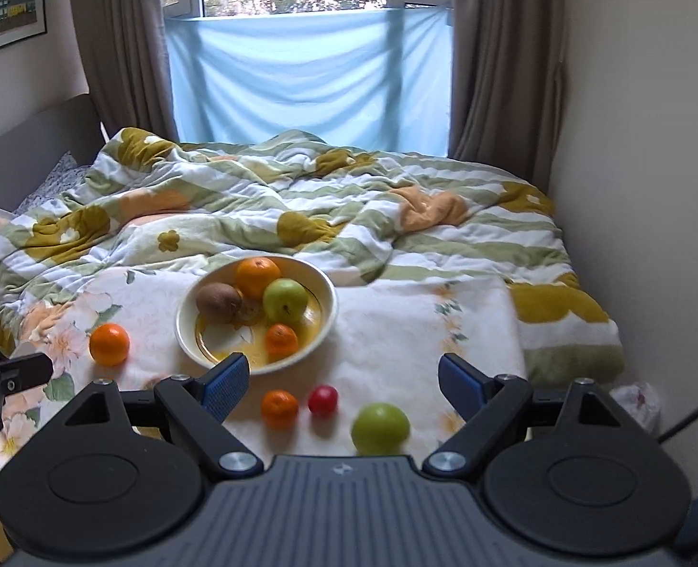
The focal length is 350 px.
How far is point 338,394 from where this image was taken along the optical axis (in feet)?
1.131

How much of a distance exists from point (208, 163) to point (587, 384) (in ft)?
3.662

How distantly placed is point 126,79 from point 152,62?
156 mm

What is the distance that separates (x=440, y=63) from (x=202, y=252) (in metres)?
1.211

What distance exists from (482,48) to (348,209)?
0.834 meters

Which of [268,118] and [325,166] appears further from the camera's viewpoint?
[268,118]

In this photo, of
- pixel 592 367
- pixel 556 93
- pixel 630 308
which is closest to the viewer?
pixel 592 367

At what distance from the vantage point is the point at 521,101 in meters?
1.141

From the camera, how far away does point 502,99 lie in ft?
3.810

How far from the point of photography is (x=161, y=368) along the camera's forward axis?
0.374 meters

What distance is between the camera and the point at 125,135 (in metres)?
1.048

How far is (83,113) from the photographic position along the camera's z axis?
48.07 inches

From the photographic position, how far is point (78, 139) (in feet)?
3.980

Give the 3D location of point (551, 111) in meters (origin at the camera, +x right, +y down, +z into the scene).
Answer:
(0.767, -0.640, 1.070)

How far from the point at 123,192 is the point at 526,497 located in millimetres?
1207

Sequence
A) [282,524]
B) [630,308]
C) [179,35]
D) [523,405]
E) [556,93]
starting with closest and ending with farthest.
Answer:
[282,524]
[523,405]
[630,308]
[556,93]
[179,35]

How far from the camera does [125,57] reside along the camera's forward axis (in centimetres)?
110.7

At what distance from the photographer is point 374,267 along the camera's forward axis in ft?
2.555

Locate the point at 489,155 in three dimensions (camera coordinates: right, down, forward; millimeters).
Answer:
(580, -525, 1324)

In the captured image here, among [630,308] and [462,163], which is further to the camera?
[462,163]

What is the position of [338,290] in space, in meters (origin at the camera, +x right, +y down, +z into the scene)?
(-0.014, 0.010, 0.499)

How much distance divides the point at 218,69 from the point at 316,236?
114.2 cm

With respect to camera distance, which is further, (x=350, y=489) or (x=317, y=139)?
(x=317, y=139)
